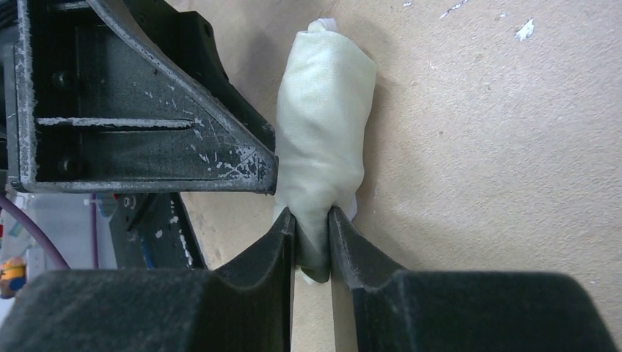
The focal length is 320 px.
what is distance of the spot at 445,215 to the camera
128 mm.
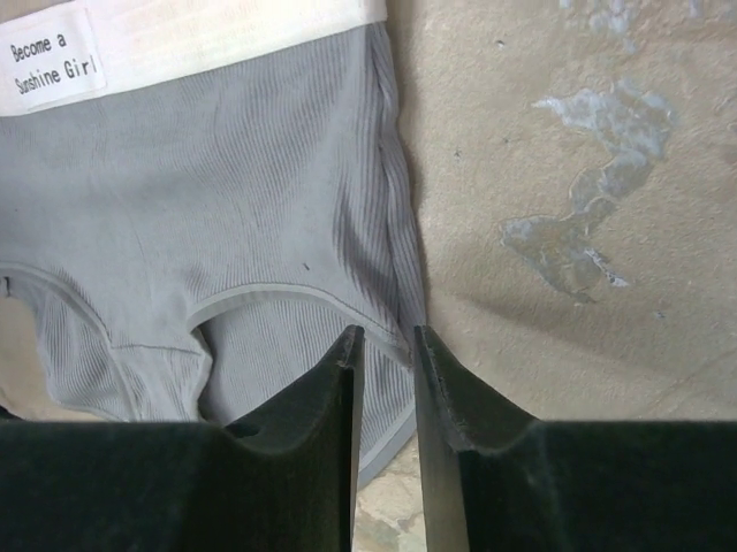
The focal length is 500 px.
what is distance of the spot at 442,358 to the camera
112 mm.
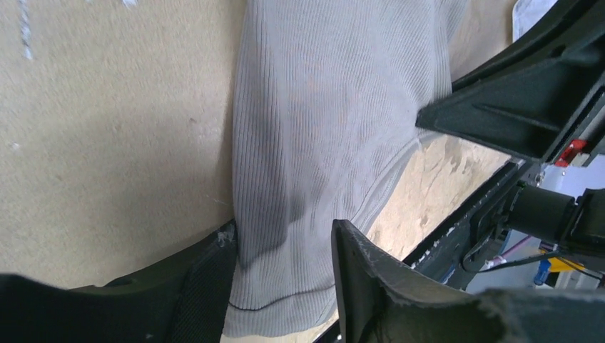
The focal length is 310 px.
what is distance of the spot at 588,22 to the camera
155 mm.
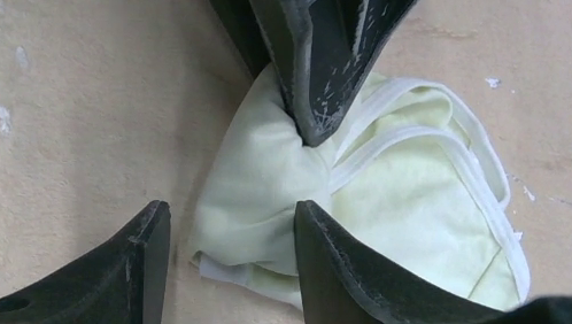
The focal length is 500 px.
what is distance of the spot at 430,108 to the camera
209 mm.
